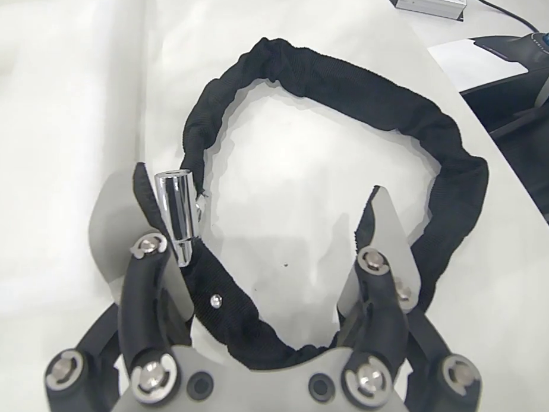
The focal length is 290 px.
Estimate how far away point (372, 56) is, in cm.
23.5
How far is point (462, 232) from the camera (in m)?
0.161
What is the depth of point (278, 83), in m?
0.222
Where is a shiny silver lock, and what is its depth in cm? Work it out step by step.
Location: (177, 214)
Edges: (171, 170), (190, 261)
Size in pixels = √((190 − 171)² + (261 − 170)²) = 93 px
Actual size ≈ 4.7 cm
Depth = focal length × actual size / size in pixels = 290 × 4.7 / 93 = 14.7 cm
